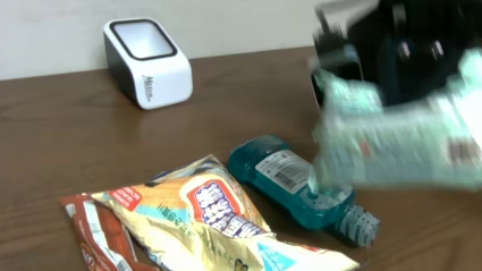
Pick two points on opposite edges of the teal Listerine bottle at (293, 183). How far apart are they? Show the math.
Real size ≈ 17.2 cm
Opposite edges: (239, 146), (373, 238)
Size in the image = √((373 - 239)² + (238 - 146)²) = 163 px
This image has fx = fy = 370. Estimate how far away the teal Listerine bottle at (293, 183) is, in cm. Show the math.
Distance = focal length · real size / size in the image = 370 · 17.2 / 163 = 39.0 cm
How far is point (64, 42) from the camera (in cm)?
55.3
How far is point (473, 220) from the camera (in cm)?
43.2
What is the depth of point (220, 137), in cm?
49.2
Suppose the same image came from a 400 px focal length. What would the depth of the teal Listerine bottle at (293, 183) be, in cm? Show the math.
Distance = focal length · real size / size in the image = 400 · 17.2 / 163 = 42.2 cm
